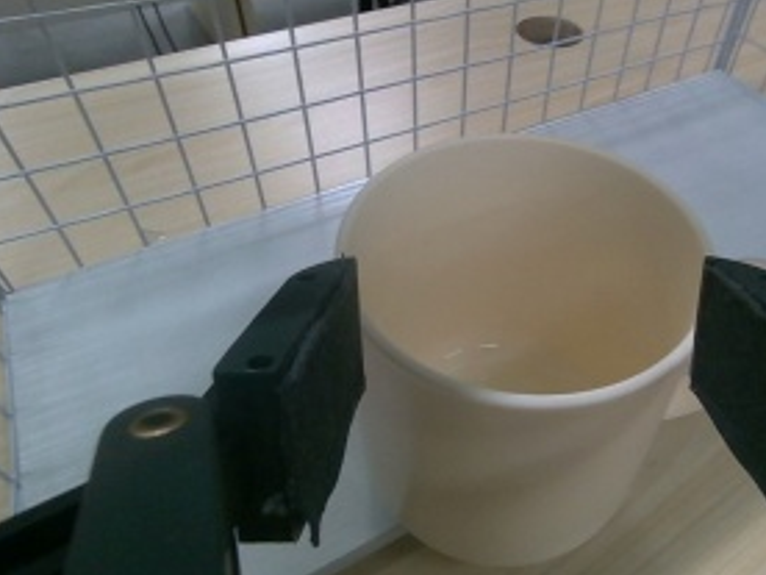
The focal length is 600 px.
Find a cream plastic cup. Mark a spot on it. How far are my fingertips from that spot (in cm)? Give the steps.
Where the fingertips would meet: pixel (520, 304), depth ~ 11.4 cm
Cream plastic cup: pixel (528, 251), depth ~ 18.3 cm
Forward = object depth - fingertip depth = 18.3 - 11.4 = 6.9 cm
Right of the fingertips ~ 0.8 cm
Down from the fingertips ~ -1.1 cm
Straight-line distance = sqrt(forward**2 + right**2 + down**2) = sqrt(6.9**2 + 0.8**2 + (-1.1)**2) = 7.0 cm
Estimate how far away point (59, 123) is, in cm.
32.7
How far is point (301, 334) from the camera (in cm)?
7.6
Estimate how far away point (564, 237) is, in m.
0.177
